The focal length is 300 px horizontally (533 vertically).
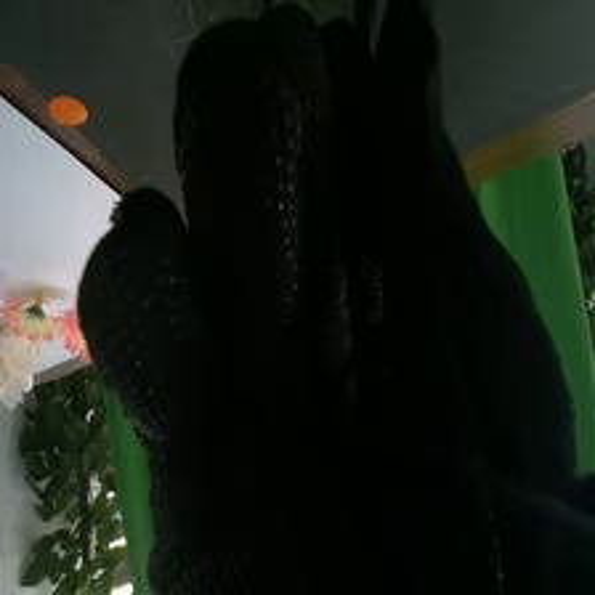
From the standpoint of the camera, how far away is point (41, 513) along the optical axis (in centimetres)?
248.7

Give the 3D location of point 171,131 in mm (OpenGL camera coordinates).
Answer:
(-67, 48, -156)

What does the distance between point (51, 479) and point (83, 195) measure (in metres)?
3.223

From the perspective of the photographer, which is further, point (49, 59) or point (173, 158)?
point (173, 158)

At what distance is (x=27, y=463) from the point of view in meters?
2.437

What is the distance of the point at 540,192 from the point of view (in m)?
1.097

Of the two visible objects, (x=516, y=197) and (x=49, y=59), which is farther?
(x=516, y=197)

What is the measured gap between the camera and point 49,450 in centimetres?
254.3

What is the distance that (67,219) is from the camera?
18.0 centimetres

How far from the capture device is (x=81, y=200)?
0.171 m

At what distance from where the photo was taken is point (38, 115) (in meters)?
0.123

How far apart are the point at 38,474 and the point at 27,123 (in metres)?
3.253

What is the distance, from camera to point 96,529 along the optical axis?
2702 mm

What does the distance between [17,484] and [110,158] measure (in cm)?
319.7

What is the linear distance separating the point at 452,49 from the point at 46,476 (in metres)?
3.365

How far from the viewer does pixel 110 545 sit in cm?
274.7

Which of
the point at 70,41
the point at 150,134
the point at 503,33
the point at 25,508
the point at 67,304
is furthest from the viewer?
the point at 25,508

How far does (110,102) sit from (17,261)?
0.127 m

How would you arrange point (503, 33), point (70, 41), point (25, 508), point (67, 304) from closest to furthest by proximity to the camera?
point (70, 41)
point (503, 33)
point (67, 304)
point (25, 508)

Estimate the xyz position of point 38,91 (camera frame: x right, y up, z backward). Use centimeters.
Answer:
(-10.2, 4.5, -11.6)

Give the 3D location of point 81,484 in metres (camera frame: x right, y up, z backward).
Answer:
(-1.972, -0.957, -2.672)

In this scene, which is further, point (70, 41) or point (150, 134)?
point (150, 134)

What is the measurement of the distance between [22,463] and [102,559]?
0.787 m
